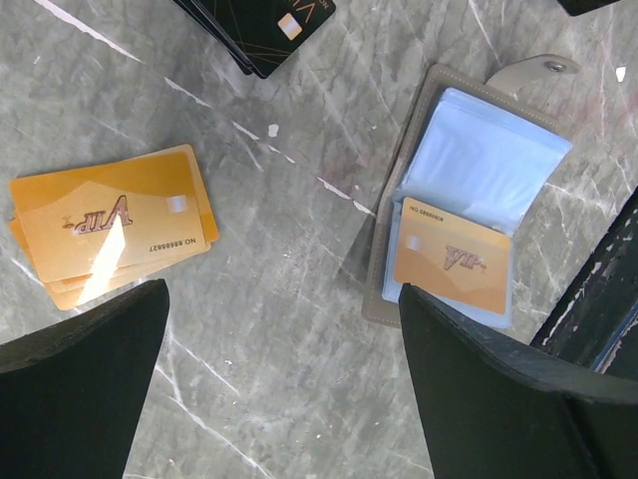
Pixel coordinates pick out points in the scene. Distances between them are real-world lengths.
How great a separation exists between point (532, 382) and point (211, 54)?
0.212 metres

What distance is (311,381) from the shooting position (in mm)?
288

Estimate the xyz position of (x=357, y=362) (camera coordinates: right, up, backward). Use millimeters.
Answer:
(26, -84, -295)

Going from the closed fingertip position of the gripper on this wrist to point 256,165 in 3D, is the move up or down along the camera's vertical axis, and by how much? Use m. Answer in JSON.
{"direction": "up", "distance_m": 0.060}

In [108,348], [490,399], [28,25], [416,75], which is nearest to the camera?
[490,399]

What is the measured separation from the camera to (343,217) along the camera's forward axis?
0.870 feet

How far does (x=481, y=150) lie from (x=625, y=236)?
0.546 ft

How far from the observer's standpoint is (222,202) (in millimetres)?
240

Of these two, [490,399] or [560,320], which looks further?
[560,320]

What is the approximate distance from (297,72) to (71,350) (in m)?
0.193

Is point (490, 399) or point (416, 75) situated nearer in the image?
point (490, 399)

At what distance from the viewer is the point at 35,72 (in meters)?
0.198

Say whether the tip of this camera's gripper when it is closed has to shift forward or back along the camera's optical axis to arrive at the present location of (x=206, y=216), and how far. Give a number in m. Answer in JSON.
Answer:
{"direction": "forward", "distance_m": 0.084}

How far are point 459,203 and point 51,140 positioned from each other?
23.5 centimetres

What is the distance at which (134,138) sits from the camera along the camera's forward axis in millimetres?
218

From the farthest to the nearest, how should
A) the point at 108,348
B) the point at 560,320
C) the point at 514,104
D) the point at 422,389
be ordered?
the point at 560,320
the point at 514,104
the point at 422,389
the point at 108,348

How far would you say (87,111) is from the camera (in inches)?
8.22

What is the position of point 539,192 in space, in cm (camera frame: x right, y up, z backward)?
(15.3, 3.3, -30.5)

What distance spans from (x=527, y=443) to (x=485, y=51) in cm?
25.7

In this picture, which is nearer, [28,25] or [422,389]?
[422,389]

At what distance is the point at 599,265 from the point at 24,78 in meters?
0.396

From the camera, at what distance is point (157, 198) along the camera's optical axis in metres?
0.222

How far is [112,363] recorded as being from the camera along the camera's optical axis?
10.3 centimetres

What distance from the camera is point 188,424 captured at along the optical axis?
10.57 inches

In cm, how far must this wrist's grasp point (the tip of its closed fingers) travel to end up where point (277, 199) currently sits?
11.0

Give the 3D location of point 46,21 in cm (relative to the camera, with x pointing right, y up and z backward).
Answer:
(-12.8, 10.2, -19.5)

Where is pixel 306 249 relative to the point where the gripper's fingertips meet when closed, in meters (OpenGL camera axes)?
(0.005, 0.012, -0.115)
